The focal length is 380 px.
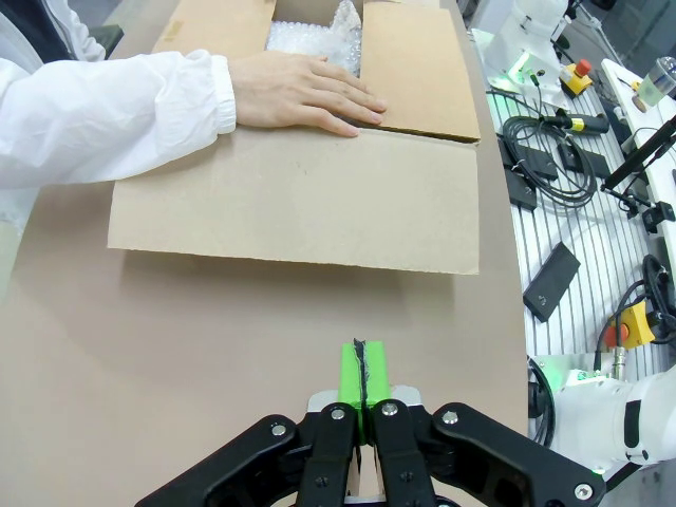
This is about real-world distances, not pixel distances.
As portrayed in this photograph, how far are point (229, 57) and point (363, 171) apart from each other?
0.657 feet

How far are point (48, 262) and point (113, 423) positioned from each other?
0.19 metres

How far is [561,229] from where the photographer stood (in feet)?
2.09

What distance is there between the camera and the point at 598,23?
2.44 metres

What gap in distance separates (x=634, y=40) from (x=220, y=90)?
3551mm

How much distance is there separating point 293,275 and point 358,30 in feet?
1.01

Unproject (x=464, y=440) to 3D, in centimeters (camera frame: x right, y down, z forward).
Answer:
(3.2, 4.5, 9.1)

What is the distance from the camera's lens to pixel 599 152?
0.74 meters

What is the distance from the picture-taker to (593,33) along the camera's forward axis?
2431 millimetres

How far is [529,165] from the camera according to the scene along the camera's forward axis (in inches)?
25.76

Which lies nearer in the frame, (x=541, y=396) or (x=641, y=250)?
(x=541, y=396)

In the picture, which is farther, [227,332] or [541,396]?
[541,396]

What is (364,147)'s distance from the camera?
335 millimetres

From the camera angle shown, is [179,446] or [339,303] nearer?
[179,446]

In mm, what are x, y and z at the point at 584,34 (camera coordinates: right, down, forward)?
(2077, -2043, 2361)

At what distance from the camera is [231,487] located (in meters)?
0.08

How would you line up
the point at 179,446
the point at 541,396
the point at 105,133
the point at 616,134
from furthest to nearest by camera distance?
1. the point at 616,134
2. the point at 541,396
3. the point at 179,446
4. the point at 105,133

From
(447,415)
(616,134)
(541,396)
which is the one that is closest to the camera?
(447,415)

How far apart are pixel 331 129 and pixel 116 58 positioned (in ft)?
1.31

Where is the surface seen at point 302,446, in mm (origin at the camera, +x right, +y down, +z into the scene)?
(-12, 49, 99)

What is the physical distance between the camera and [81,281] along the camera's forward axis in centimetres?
33.5

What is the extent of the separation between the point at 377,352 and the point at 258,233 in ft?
0.67

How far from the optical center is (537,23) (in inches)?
23.88
